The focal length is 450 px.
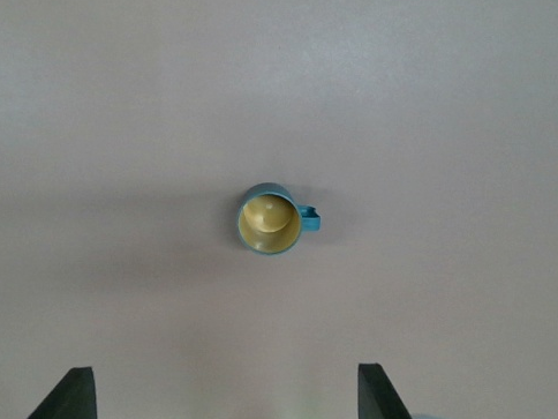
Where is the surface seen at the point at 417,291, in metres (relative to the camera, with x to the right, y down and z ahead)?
(0.208, 0.123, 0.682)

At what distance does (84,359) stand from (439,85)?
67.8cm

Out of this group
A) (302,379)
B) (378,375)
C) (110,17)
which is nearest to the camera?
(378,375)

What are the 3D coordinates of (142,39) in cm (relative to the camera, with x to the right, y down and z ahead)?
(-18.7, -23.1, 59.8)

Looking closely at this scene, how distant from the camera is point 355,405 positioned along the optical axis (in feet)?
2.376

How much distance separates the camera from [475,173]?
0.644 meters

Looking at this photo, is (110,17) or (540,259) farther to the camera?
(540,259)

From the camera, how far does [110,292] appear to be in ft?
2.226

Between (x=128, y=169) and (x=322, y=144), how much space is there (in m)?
0.280

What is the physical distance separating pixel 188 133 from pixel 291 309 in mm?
306

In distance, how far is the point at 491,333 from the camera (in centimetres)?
69.7

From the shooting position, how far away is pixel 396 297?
68.4cm

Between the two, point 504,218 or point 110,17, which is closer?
point 110,17

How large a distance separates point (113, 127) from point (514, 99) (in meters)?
0.558

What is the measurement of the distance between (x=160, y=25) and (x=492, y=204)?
0.529 meters

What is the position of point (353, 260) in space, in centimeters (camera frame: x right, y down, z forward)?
(11.0, 7.5, 67.0)

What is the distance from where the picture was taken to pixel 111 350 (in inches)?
27.56

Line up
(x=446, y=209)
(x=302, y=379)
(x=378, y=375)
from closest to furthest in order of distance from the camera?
(x=378, y=375), (x=446, y=209), (x=302, y=379)

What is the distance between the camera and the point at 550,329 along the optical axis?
697mm

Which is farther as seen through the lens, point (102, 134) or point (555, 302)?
point (555, 302)

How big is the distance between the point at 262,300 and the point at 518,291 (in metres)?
0.385

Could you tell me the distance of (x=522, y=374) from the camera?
0.713 m

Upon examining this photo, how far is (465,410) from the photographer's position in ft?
2.384
